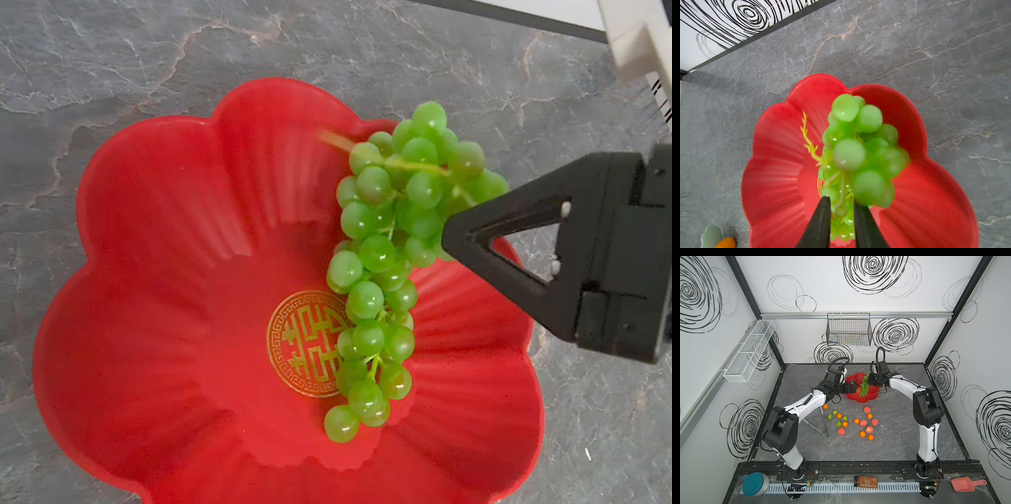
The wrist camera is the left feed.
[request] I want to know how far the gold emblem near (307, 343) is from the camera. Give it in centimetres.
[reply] 27.6 cm
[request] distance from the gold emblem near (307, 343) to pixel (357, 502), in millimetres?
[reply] 85 mm
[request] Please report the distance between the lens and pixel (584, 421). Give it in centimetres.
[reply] 33.8 cm
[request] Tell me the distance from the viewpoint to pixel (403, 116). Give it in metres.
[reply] 0.383 m
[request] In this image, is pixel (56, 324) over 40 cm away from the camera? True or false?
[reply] False
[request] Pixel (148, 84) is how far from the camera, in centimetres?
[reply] 30.6 cm
